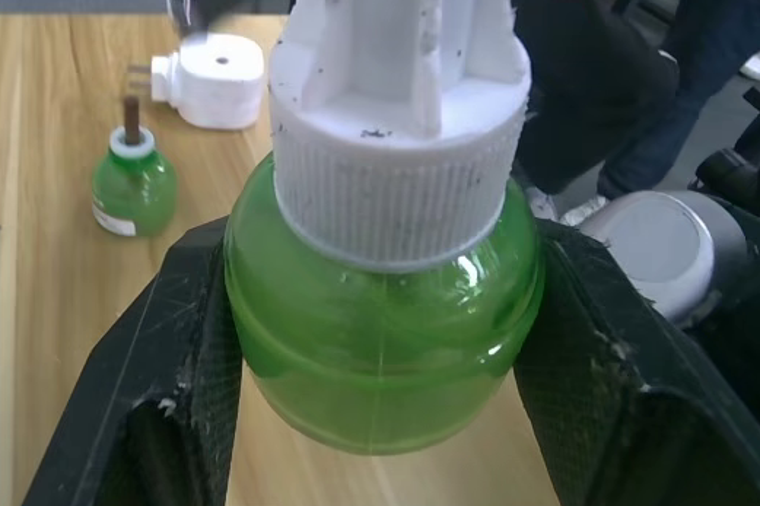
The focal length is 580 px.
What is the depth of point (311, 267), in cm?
6.2
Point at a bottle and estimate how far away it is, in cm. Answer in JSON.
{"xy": [136, 181], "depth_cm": 29.6}
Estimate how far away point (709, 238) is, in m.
0.342
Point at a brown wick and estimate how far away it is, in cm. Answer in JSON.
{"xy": [132, 105], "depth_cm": 27.5}
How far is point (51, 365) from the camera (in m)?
0.251
